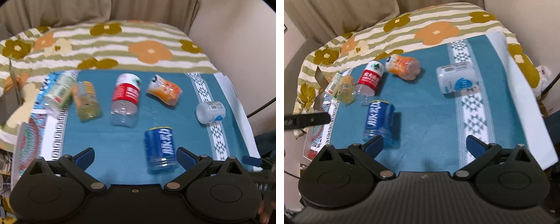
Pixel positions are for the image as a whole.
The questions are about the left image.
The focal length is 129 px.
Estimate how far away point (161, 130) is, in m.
0.244
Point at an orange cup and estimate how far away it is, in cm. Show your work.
Position in the image: (164, 89)
Opposite edges: (150, 81), (178, 99)
Size in pixels = √((178 - 150)² + (99 - 81)²) = 33 px
Real size ≈ 8.4 cm
Distance = focal length × real size / size in pixels = 129 × 8.4 / 33 = 32.8 cm
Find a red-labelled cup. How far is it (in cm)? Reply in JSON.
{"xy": [125, 99], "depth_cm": 27.3}
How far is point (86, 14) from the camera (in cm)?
88.7
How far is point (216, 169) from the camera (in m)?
0.082
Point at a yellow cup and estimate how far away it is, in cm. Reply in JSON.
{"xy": [86, 102], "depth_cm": 26.3}
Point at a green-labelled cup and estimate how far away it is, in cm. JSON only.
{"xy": [58, 93], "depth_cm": 26.8}
